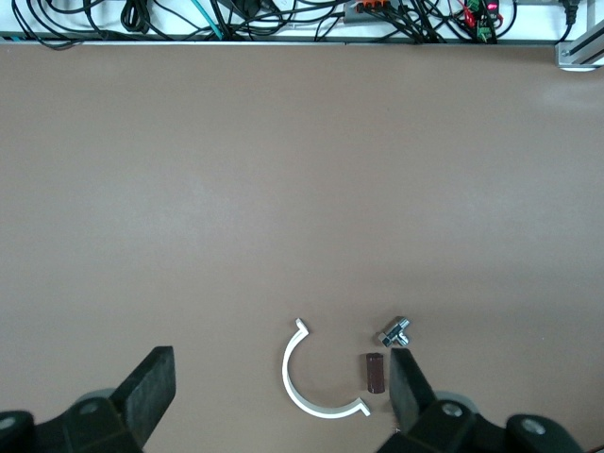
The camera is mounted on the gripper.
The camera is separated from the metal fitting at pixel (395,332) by 62.2 centimeters.
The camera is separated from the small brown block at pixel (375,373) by 61.7 centimeters.
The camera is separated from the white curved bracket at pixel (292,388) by 62.6 centimeters.
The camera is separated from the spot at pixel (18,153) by 64.9 centimeters.
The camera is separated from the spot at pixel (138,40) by 65.3 centimeters.
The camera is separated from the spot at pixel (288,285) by 64.3 centimeters.
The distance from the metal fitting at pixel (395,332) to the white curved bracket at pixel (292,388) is 20.2 centimeters.
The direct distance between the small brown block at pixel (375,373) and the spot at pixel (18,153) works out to 73.8 centimeters.
